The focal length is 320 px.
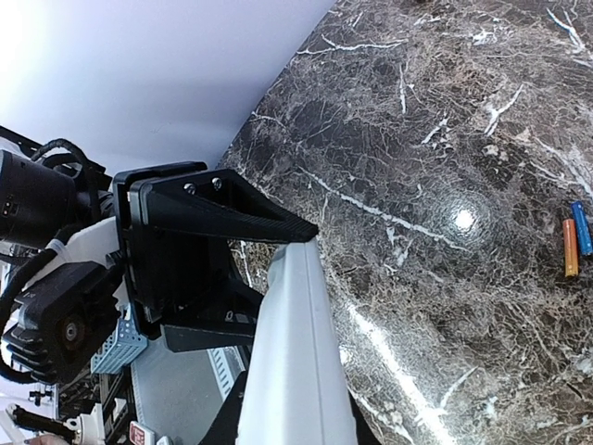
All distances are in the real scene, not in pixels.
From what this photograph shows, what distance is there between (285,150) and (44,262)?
42.5cm

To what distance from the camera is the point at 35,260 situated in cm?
10.5

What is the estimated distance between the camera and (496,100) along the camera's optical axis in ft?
0.84

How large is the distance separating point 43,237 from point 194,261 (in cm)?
10.4

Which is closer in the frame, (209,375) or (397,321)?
(397,321)

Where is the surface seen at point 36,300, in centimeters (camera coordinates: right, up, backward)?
(-9.1, -2.8, -8.8)

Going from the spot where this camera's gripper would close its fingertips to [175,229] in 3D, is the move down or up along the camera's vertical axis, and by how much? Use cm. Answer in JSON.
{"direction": "up", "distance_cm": 4.9}

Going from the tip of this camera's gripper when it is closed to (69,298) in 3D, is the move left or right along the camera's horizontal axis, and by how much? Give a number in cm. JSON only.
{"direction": "left", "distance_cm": 8.3}

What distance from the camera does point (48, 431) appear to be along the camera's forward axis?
1.960ft

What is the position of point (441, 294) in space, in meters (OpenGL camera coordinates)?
(0.133, -0.061, -0.248)

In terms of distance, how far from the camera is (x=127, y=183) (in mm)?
146

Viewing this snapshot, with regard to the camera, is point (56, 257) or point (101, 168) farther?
point (101, 168)

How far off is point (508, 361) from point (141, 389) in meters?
0.74

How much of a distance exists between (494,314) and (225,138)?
0.63 m

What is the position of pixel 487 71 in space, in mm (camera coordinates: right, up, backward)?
(215, 163, -268)

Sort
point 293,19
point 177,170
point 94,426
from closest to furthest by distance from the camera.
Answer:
point 177,170, point 293,19, point 94,426

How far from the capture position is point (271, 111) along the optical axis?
1.926ft

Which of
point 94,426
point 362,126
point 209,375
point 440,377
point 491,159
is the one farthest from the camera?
point 94,426

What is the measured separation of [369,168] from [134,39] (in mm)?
516

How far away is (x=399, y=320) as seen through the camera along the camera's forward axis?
0.883 feet

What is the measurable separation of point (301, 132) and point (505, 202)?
1.081ft

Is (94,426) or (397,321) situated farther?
(94,426)

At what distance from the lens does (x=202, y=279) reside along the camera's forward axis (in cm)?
18.8

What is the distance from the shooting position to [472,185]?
0.26 meters

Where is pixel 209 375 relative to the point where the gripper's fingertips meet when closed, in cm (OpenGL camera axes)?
(-12.2, -18.6, -35.5)

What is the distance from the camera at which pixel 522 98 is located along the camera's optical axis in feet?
0.76

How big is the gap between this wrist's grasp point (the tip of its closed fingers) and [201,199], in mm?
87
